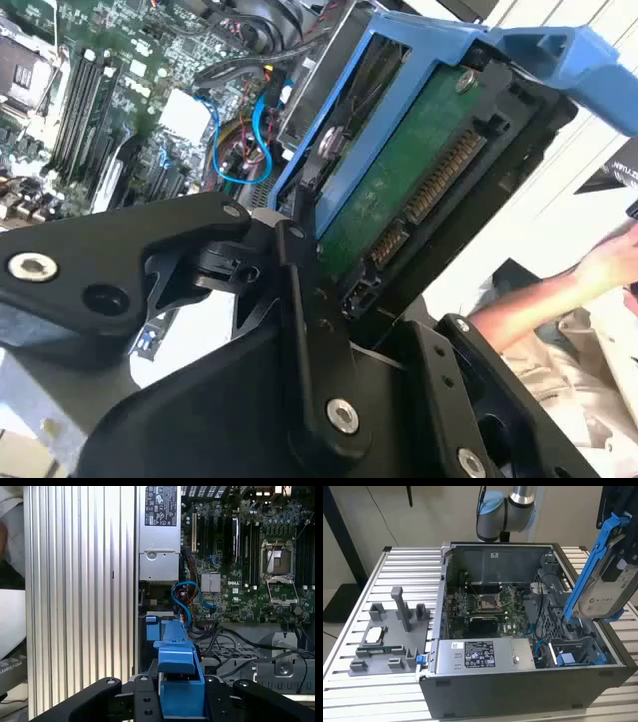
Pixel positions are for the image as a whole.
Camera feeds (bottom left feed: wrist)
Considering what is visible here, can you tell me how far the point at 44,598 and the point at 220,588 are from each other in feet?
1.383

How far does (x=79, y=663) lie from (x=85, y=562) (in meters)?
0.245

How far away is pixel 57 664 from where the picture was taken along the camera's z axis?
1.551ft

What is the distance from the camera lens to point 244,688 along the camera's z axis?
9.8cm

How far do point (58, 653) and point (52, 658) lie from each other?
0.020 m

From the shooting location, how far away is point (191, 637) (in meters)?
0.458

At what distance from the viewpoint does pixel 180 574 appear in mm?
428

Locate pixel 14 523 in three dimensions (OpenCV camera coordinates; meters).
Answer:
(-0.388, -0.226, 0.526)

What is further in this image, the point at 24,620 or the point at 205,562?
the point at 24,620

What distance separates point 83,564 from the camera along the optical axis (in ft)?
1.529

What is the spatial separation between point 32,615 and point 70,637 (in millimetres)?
108

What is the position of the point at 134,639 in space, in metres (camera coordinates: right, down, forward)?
(-0.035, 0.053, 0.314)

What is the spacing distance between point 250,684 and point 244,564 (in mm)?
402

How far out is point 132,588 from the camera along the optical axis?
0.467 m

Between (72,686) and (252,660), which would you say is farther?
(72,686)

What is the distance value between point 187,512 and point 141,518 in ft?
0.601

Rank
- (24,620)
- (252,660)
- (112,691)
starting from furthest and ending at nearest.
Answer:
(24,620) → (252,660) → (112,691)

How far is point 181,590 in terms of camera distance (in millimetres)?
413

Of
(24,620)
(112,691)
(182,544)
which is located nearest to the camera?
(112,691)

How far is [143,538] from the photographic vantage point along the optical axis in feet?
1.003

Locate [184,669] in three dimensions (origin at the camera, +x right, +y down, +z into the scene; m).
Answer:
(0.015, 0.034, 0.104)

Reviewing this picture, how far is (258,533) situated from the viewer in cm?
44.5
